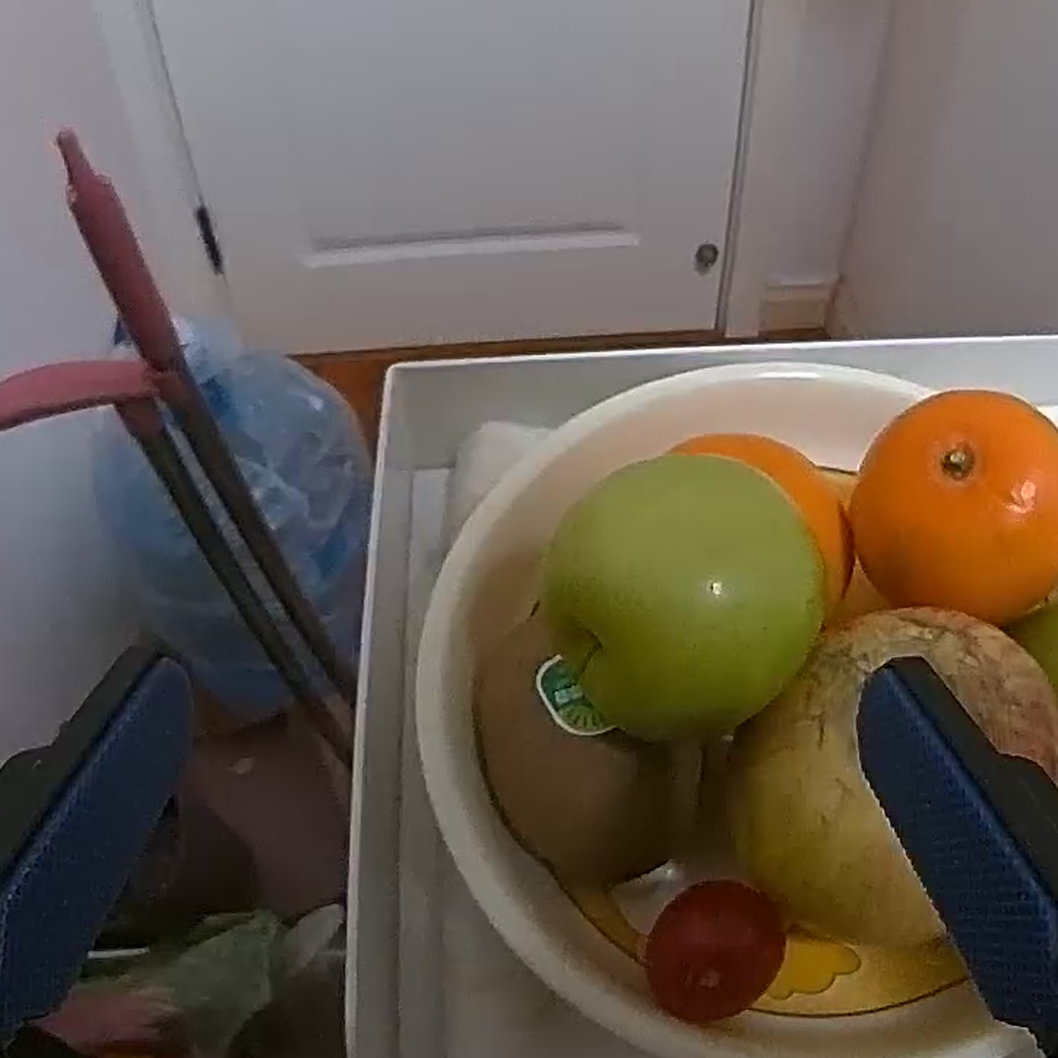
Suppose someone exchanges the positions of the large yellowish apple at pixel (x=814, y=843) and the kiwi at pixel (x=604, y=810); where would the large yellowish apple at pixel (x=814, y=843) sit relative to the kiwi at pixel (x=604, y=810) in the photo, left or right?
left
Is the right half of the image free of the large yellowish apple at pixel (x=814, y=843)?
no
